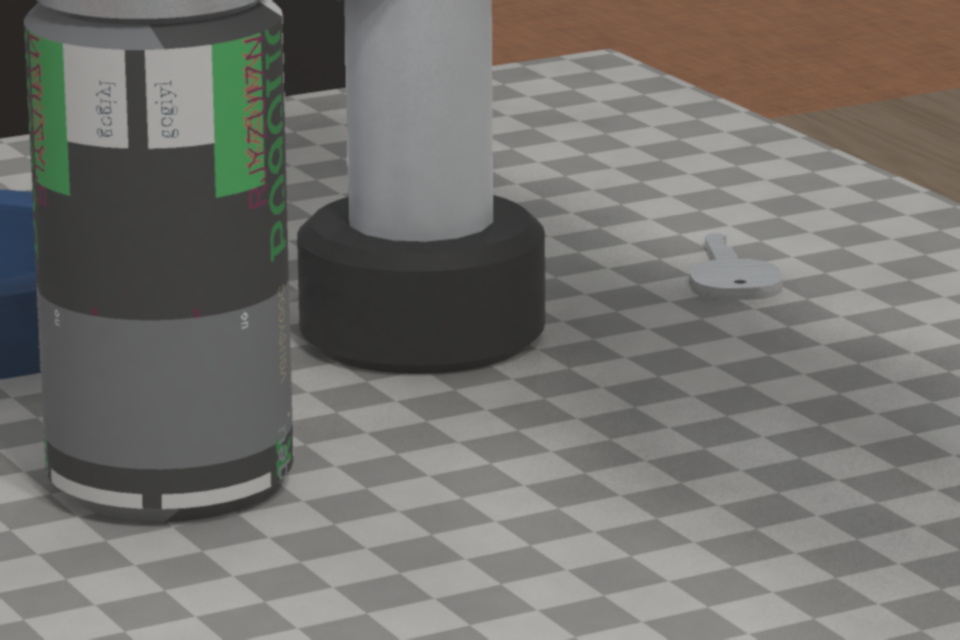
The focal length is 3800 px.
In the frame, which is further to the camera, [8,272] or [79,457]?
[8,272]

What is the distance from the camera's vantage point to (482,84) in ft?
3.419

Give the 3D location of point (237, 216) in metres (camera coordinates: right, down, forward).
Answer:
(-0.059, -0.025, 0.921)

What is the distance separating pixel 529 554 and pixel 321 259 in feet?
0.502

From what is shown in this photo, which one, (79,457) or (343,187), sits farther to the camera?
(343,187)

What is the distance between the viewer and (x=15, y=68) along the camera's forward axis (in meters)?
1.469

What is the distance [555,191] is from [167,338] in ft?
1.004

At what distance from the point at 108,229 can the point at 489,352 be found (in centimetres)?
16.3

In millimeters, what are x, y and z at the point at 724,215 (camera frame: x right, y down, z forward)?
(76, -33, 1183)

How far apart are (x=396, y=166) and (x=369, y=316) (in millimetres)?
42

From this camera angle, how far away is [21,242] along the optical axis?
1.121 meters

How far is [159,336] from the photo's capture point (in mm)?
923

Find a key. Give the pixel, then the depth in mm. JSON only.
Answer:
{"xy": [733, 274], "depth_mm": 1116}

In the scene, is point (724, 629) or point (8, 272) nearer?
point (724, 629)

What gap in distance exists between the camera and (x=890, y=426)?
1005 mm

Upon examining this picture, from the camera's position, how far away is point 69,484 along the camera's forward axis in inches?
37.26

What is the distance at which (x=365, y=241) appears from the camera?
1.046 metres

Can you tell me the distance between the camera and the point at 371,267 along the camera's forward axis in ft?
3.399
